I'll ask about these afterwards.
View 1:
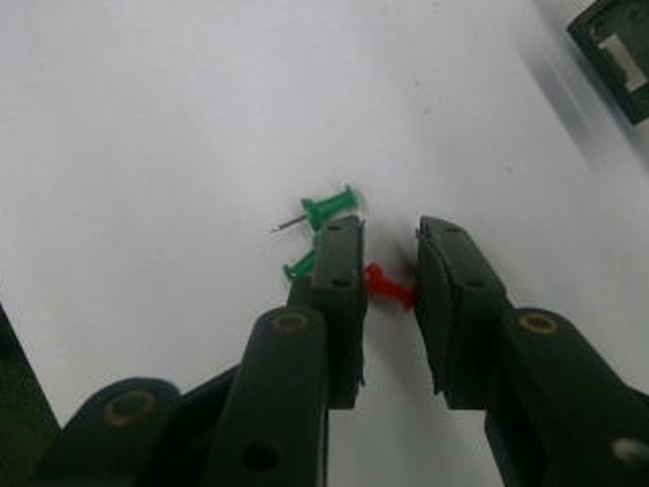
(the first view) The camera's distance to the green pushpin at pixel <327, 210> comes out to 0.112 m.
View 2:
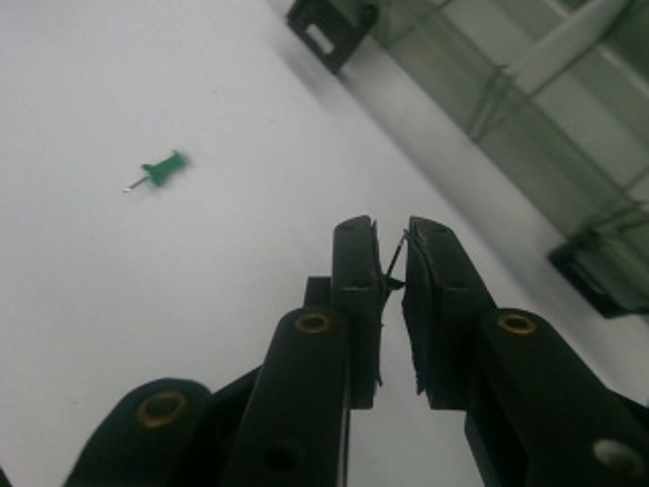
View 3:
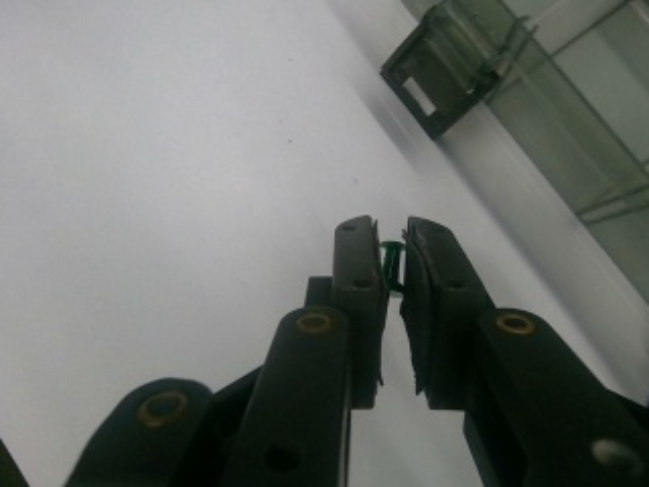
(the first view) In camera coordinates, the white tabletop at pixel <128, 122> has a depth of 0.125 m.
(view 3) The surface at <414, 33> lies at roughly 0.121 m from the camera.
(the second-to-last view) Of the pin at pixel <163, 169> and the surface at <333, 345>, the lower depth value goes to the surface at <333, 345>.
